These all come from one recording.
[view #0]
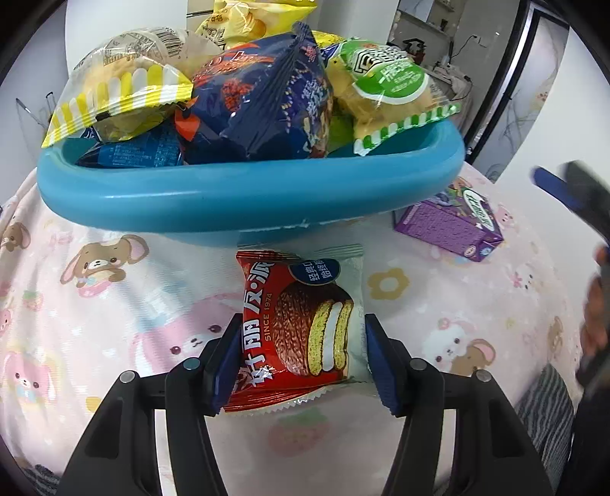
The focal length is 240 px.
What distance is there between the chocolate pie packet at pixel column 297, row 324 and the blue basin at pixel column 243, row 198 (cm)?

6.3

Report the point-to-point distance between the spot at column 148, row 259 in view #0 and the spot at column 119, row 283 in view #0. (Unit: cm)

3.0

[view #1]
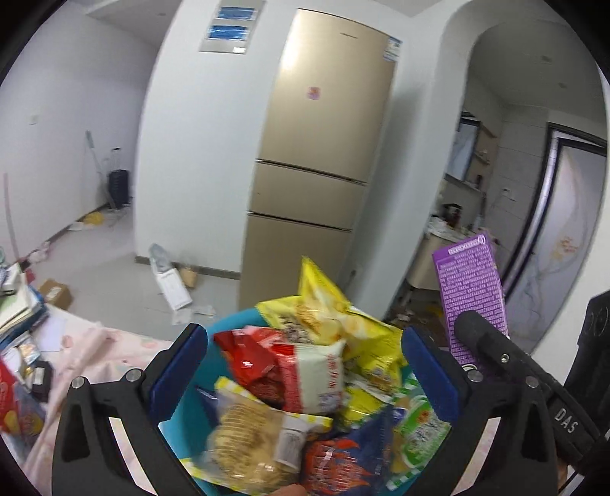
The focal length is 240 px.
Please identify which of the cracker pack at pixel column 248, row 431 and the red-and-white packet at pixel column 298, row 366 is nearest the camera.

cracker pack

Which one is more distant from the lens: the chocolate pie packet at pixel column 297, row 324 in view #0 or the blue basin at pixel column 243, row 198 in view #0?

chocolate pie packet

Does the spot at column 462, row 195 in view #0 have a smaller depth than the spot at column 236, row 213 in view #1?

yes

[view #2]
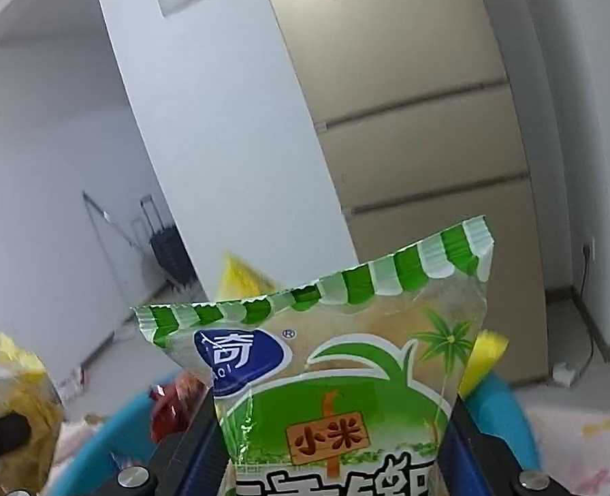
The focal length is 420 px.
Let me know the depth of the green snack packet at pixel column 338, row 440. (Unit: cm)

8.6

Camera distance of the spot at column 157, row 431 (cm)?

28.9

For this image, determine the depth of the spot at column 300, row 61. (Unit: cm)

102.2

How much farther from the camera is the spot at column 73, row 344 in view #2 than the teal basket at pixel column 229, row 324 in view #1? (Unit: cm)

225.3

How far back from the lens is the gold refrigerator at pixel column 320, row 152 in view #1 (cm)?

96.0

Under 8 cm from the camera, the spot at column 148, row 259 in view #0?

no

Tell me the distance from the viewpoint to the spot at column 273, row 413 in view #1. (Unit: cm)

15.7

